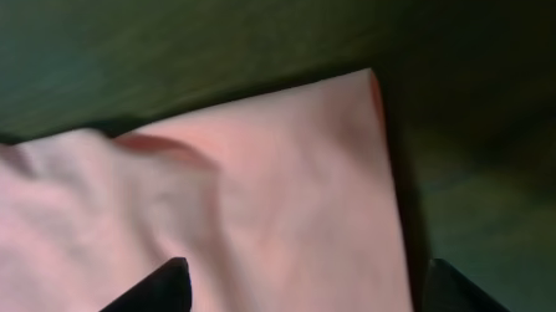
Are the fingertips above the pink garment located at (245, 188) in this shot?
no
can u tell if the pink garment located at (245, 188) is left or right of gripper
left
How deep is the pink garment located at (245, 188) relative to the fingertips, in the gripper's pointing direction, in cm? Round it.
8
